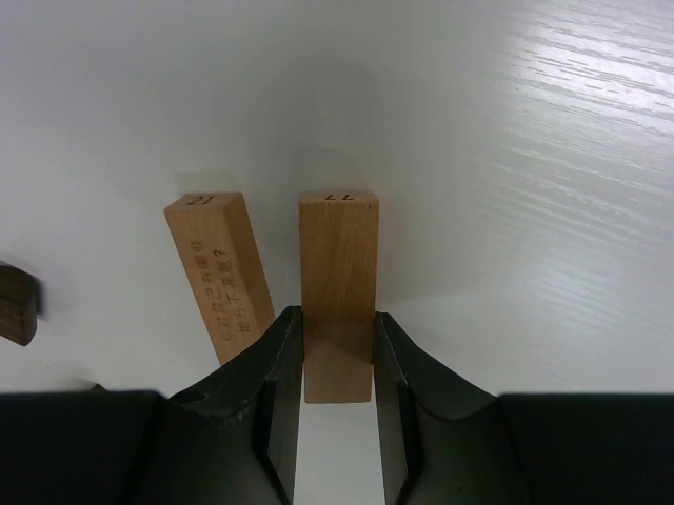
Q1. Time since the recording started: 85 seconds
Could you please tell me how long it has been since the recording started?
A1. It has been 85 seconds since the recording started.

Q2. Distance of pixel (392,390) from the lens in m? Answer in a sentence.
A2. The estimated depth of pixel (392,390) from the camera is 0.079 m.

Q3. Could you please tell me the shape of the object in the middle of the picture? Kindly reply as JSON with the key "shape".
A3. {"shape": "rectangular block"}

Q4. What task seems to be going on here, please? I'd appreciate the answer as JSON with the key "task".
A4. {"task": "gripping a wooden block, either to pick it up or to put it down"}

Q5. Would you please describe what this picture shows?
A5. A black two-jawed gripper is around a brown wooden block on a white surface, with another wooden block bearing writing beside it and a darker object at the left edge.

